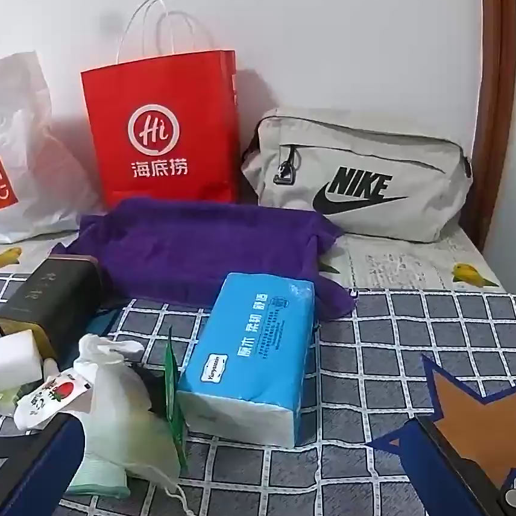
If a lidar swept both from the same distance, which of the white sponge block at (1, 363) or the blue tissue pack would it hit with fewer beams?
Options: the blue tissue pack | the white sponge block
the white sponge block
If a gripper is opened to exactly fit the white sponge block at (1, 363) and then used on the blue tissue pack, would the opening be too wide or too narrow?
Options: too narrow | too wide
too narrow
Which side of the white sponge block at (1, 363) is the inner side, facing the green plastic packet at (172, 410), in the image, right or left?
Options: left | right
right
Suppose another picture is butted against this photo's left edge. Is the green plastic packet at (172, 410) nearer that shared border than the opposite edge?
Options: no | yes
yes
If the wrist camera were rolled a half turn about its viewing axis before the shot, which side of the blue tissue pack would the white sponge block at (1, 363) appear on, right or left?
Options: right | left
right
